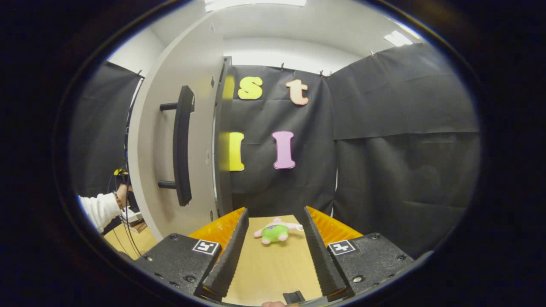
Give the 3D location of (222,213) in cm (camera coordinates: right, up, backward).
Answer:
(-19.6, -26.5, -46.0)

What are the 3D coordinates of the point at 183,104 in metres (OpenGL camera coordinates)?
(-0.097, 0.061, -0.119)

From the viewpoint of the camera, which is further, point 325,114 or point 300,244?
point 325,114

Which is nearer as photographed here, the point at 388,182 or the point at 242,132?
the point at 388,182

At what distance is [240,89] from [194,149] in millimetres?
942

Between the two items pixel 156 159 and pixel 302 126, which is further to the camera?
pixel 302 126

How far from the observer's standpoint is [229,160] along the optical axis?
0.978 m

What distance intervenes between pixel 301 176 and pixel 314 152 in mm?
235

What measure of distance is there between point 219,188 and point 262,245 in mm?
462

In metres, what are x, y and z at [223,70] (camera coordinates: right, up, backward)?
(-0.198, 0.379, -0.434)

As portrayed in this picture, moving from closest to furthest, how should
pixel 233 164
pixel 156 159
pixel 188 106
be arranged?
pixel 156 159 < pixel 188 106 < pixel 233 164

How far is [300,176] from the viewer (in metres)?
1.045

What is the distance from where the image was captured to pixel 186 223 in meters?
0.168

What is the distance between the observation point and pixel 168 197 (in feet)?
0.431

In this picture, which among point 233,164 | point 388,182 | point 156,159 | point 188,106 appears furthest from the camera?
point 233,164

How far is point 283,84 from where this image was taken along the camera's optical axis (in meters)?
1.044

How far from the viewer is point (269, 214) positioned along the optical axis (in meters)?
1.028

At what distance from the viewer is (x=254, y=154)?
1.006 meters

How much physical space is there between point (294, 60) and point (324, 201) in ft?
5.059

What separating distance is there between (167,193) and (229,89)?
0.644 meters

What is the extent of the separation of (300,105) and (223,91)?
0.748 m

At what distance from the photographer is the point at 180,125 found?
11.8 cm

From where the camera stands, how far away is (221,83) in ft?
1.432
